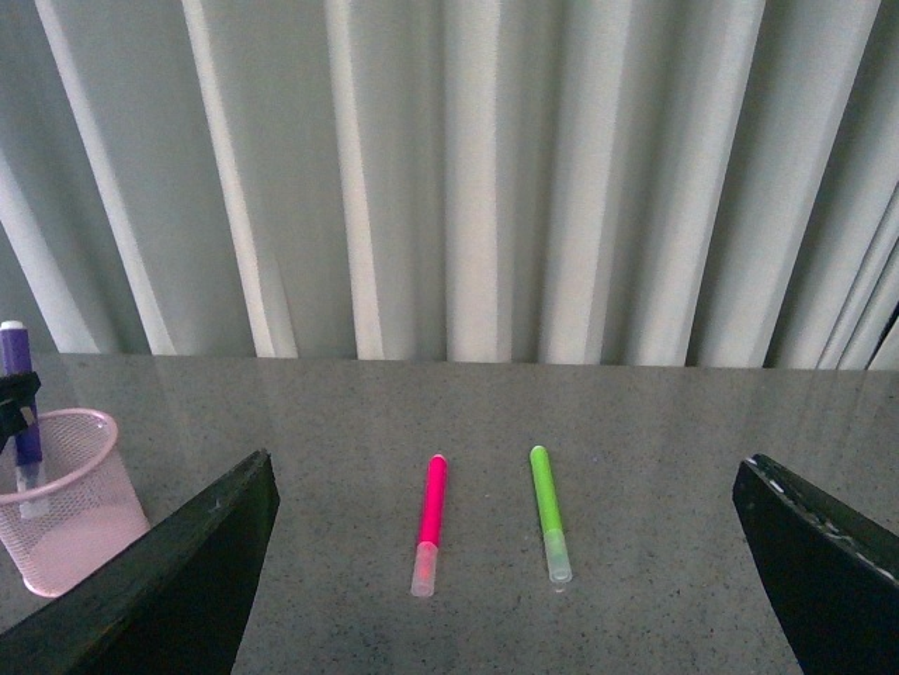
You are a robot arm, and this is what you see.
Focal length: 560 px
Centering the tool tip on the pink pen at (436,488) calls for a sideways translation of 0.020 m left.
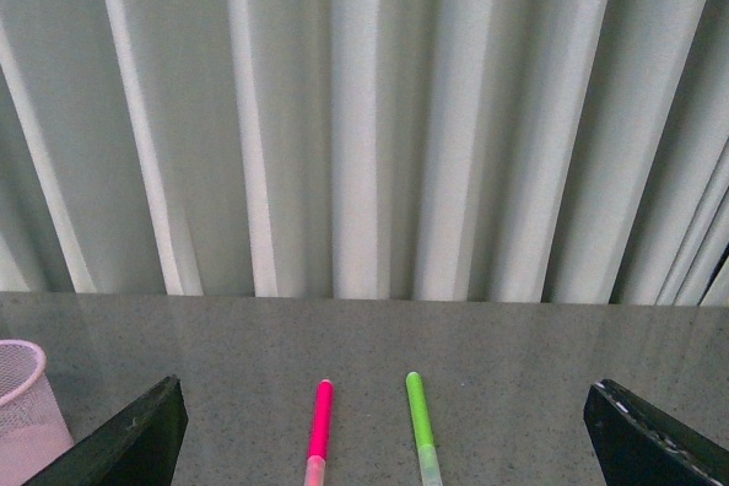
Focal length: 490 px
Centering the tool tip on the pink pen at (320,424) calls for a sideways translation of 0.023 m left.
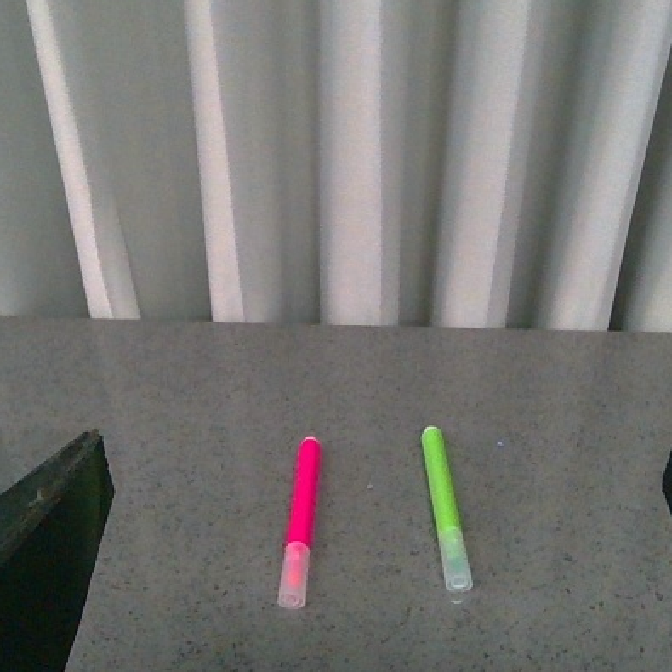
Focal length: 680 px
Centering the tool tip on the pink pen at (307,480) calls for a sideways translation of 0.018 m left.
